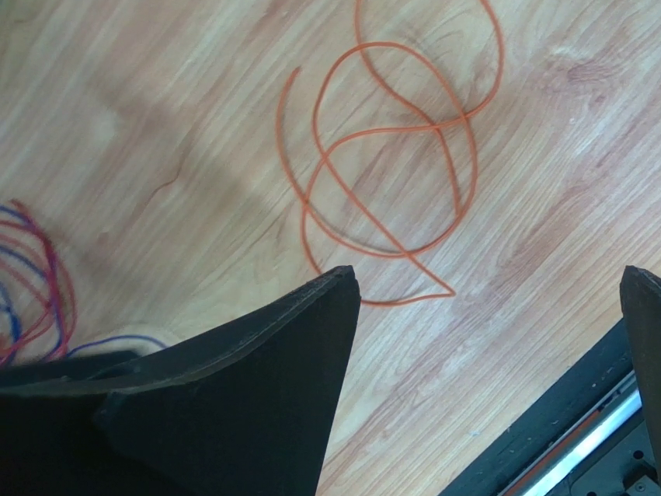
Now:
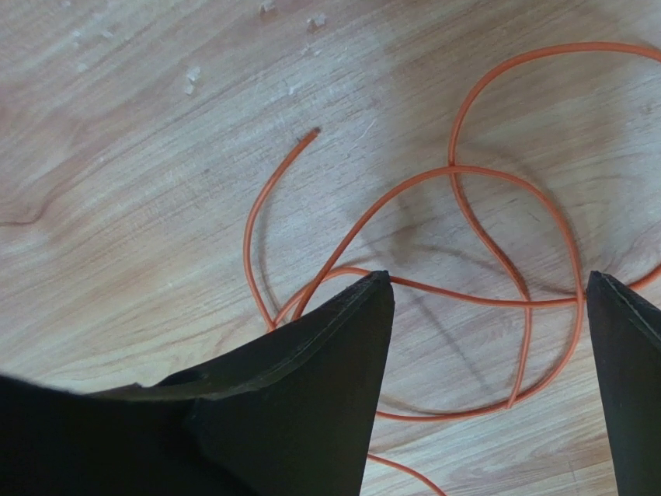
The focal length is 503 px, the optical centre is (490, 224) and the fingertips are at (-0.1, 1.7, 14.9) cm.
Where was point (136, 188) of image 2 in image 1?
[222, 135]
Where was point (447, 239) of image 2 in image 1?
[378, 108]
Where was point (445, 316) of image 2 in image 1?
[397, 160]
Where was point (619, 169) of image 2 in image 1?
[447, 30]
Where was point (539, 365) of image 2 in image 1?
[466, 180]
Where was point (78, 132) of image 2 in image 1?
[192, 114]
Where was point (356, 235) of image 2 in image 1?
[332, 125]
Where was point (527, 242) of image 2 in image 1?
[421, 91]
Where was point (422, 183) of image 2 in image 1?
[354, 77]
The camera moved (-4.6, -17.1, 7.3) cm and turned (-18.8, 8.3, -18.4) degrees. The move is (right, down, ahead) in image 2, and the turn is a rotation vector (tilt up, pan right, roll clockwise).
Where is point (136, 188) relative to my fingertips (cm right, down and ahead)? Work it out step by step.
In image 1: (222, 135)
Lens distortion: small
Without the rotation = (222, 135) rotated by (18.8, -8.3, 18.4) degrees = (150, -193)
Parallax in y = -193 − 188 = -381 px
Pixels from centre = -193 − 224 = -417 px
Depth = (focal length × move down − pixels from centre × move ahead) / parallax = (503 × (-17.1) − (-417) × 7.3) / (-381) = (-8601.3 − (-3044.1)) / (-381) = -5557.2 / (-381) = 14.6 cm
Right of the camera = (x − centre x) × depth / focal length = (136 − 490) × 14.6 / 503 = -10.3 cm
Down from the camera = (y − centre y) × depth / focal length = (188 − 224) × 14.6 / 503 = -1.0 cm
From the fingertips = (right, down, depth) − fingertips = (-10.3, -1.0, 14.6) − (-0.1, 1.7, 14.9) = (-10.2, -2.7, -0.3) cm
Is that point where the fingertips would close? no
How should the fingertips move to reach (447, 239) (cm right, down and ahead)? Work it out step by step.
In image 1: (378, 108)
Lens distortion: small
Without the rotation = (378, 108) rotated by (18.8, -8.3, 18.4) degrees = (356, -146)
Parallax in y = -146 − 239 = -385 px
Pixels from centre = -146 − 224 = -370 px
Depth = (focal length × move down − pixels from centre × move ahead) / parallax = (503 × (-17.1) − (-370) × 7.3) / (-385) = (-8601.3 − (-2701)) / (-385) = -5900.3 / (-385) = 15.3 cm
Right of the camera = (x − centre x) × depth / focal length = (447 − 490) × 15.3 / 503 = -1.3 cm
Down from the camera = (y − centre y) × depth / focal length = (239 − 224) × 15.3 / 503 = 0.5 cm
From the fingertips = (right, down, depth) − fingertips = (-1.3, 0.5, 15.3) − (-0.1, 1.7, 14.9) = (-1.2, -1.2, 0.4) cm
Is that point where the fingertips would close? maybe
